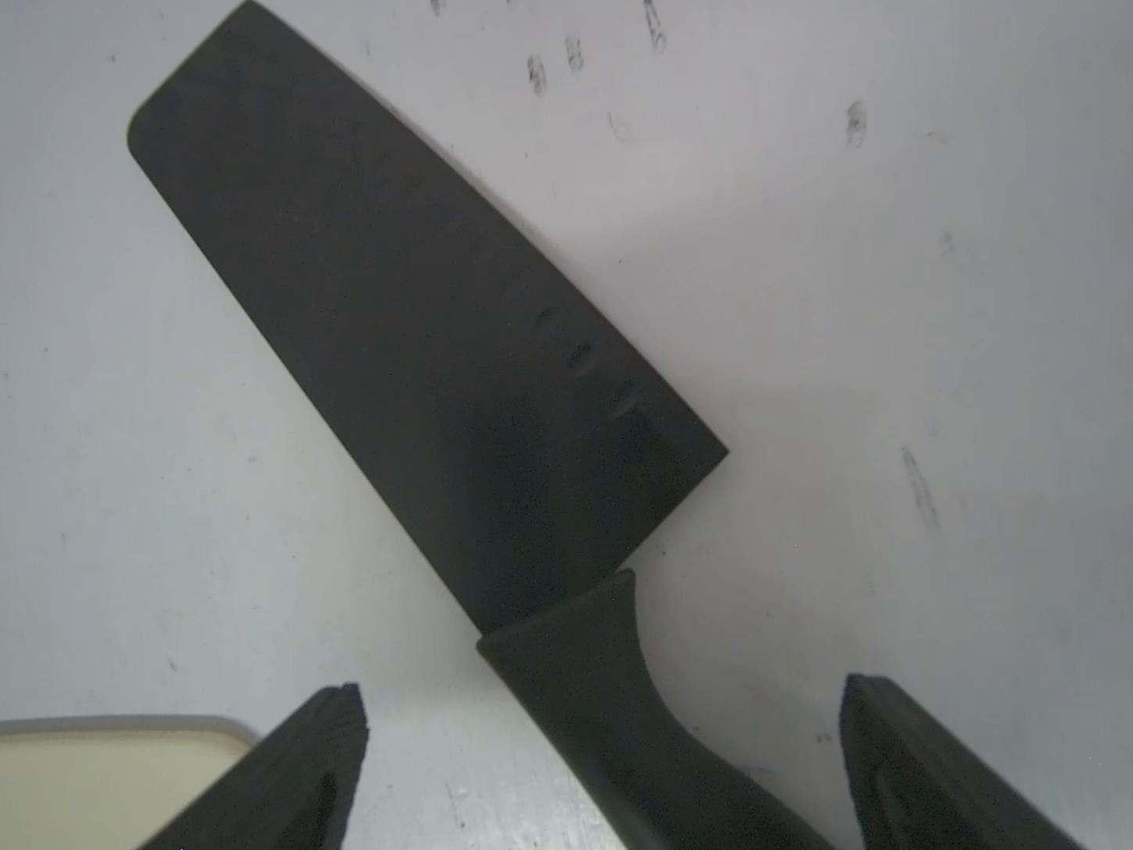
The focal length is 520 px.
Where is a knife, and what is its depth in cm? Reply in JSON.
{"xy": [425, 318], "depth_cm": 12.9}
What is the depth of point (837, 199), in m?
0.12
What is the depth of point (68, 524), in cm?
14.8
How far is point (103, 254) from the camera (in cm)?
15.5
